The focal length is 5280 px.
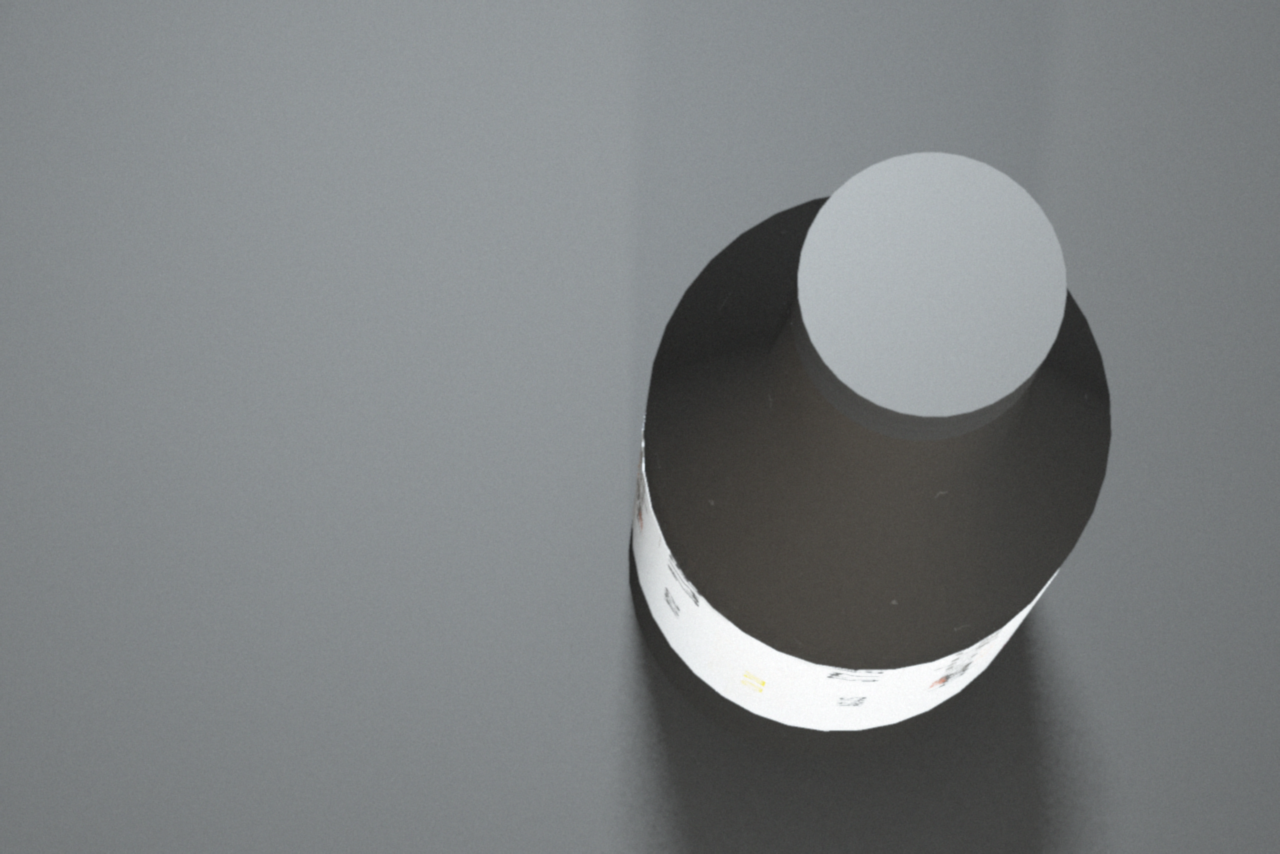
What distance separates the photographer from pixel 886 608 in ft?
2.179

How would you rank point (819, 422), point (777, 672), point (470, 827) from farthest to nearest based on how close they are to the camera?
point (470, 827) → point (777, 672) → point (819, 422)

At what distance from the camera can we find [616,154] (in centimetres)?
82.5

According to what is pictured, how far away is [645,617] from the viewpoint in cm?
79.2

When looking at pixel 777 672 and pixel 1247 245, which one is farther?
pixel 1247 245

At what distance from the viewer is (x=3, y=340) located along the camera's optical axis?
81.9 centimetres

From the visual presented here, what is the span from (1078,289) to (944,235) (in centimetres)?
23.7

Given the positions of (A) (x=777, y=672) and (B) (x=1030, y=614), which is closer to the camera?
(A) (x=777, y=672)

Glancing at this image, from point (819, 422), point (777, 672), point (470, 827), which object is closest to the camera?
point (819, 422)

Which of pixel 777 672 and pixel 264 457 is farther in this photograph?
pixel 264 457

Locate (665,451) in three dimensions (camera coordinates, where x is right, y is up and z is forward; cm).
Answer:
(0.3, -0.3, 67.3)

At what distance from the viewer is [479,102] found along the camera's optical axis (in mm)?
826

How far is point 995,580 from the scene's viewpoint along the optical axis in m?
0.666

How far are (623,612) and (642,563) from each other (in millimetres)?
60

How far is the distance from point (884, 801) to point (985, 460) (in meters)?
0.184

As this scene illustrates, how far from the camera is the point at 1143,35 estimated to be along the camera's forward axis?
830mm

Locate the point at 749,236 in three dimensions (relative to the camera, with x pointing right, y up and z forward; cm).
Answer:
(1.4, 2.4, 67.9)

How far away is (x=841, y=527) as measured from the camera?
64.7 centimetres

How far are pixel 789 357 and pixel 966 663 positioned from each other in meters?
0.116

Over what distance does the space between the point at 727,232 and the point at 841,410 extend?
22.5cm

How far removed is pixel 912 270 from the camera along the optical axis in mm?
588

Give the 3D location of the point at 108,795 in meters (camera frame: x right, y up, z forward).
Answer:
(-0.081, -0.056, 0.808)
